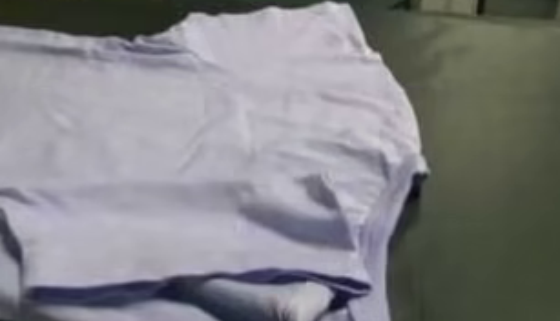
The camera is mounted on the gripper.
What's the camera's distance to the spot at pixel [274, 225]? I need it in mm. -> Around 302 mm
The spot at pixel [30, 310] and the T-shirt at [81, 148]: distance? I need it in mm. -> Around 137 mm
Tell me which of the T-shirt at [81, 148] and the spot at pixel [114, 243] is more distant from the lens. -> The T-shirt at [81, 148]
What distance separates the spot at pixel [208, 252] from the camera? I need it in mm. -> Around 283 mm
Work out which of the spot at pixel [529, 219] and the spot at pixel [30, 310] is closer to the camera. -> The spot at pixel [30, 310]
